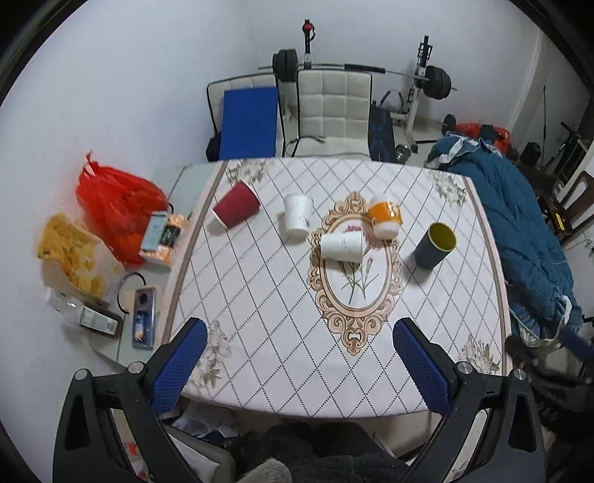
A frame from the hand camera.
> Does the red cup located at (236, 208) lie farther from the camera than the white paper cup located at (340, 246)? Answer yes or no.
yes
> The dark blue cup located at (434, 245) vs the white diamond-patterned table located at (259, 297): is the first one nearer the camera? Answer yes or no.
yes
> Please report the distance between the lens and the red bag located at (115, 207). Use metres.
0.454
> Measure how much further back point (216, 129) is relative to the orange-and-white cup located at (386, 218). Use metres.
0.699
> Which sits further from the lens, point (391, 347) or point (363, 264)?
point (363, 264)
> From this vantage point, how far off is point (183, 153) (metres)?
0.927
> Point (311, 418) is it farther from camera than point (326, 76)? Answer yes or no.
no
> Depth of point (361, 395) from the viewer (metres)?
0.375
